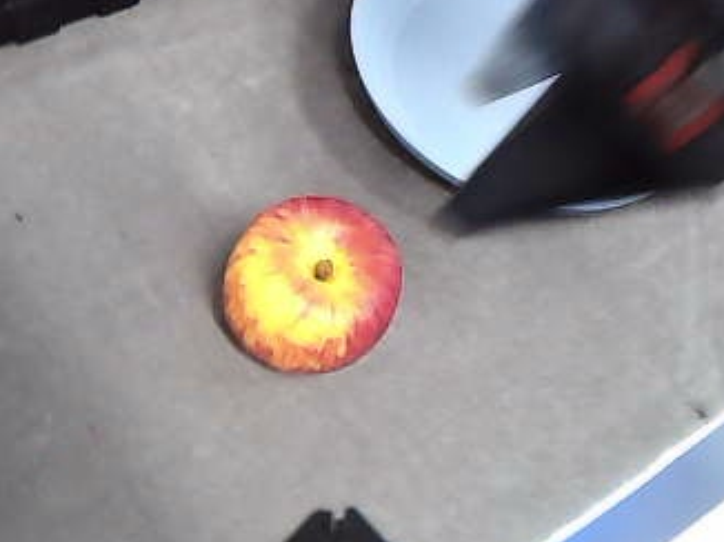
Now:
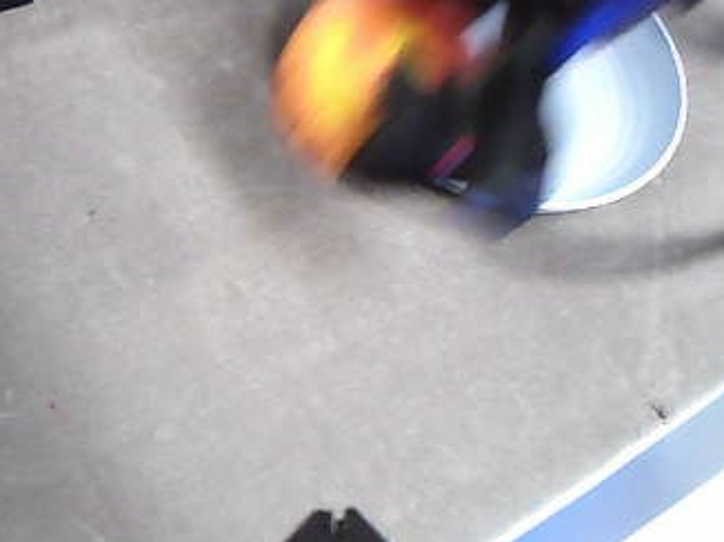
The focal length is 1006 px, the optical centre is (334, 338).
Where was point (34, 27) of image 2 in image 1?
[61, 56]
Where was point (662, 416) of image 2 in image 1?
[703, 416]
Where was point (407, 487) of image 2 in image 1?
[445, 496]
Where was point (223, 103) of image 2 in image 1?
[248, 120]
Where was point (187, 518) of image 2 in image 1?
[227, 534]
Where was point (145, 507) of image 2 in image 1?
[185, 524]
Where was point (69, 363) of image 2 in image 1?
[106, 384]
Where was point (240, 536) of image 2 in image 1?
out of view
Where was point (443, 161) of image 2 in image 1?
moved
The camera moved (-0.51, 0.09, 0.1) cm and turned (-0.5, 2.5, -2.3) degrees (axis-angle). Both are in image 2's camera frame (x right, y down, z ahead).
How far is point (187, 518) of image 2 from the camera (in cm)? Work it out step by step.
Same point in image 1: (227, 534)
Lens distortion: small
Corrected for the turn = (227, 534) rotated by (0.5, -2.5, 2.3) degrees = (175, 521)
Shift in x = 175 - 187 = -12 px
Pixels from centre = 175 - 334 = -159 px
Depth = (focal length · move right - pixels from centre · move ahead) / shift = (1006 · (-0.51) - (-159) · 0.1) / (-12) = (-513.06 - (-15.9)) / (-12) = -497.16 / (-12) = 41.4 cm
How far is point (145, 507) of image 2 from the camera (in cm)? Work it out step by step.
Same point in image 1: (185, 524)
Lens distortion: small
Corrected for the turn = (185, 524) rotated by (0.5, -2.5, 2.3) degrees = (133, 509)
Shift in x = 133 - 145 = -12 px
Pixels from centre = 133 - 334 = -201 px
Depth = (focal length · move right - pixels from centre · move ahead) / shift = (1006 · (-0.51) - (-201) · 0.1) / (-12) = (-513.06 - (-20.1)) / (-12) = -492.96 / (-12) = 41.1 cm
